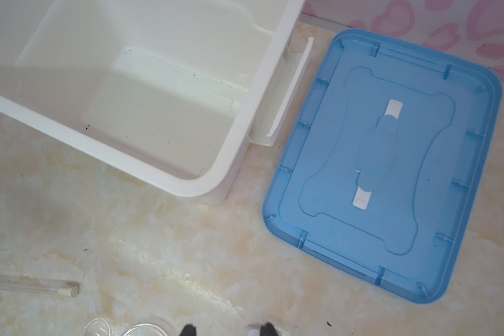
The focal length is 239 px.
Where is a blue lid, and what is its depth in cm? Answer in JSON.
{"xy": [433, 195], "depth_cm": 32.1}
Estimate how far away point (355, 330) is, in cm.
30.5
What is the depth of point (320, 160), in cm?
34.8
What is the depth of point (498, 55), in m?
0.355
